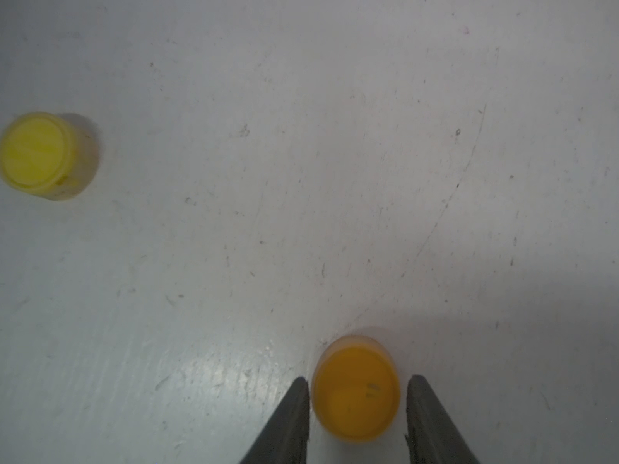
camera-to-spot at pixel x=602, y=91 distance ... 10.7 cm
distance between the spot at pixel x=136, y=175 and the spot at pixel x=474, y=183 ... 15.6 cm
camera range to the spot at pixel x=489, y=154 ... 11.0 cm
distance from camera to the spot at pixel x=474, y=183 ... 10.9 cm
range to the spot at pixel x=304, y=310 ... 11.1 cm
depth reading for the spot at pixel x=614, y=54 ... 10.9 cm
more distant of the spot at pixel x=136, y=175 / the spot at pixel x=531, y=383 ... the spot at pixel x=136, y=175
